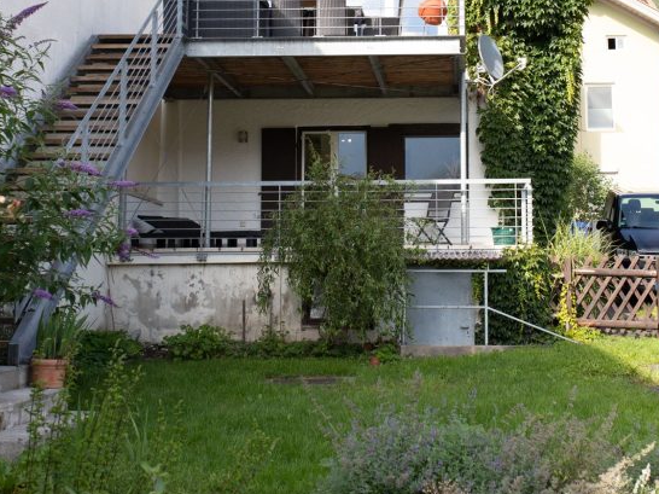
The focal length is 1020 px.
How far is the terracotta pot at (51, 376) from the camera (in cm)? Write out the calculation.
Opposite edges: (29, 373), (66, 373)
Real span ≈ 31.7 cm
Span in the image = 66 - 29 = 37 px
Distance from the camera = focal length * real span / span in the image = 1020 * 31.7 / 37 = 873.9 cm
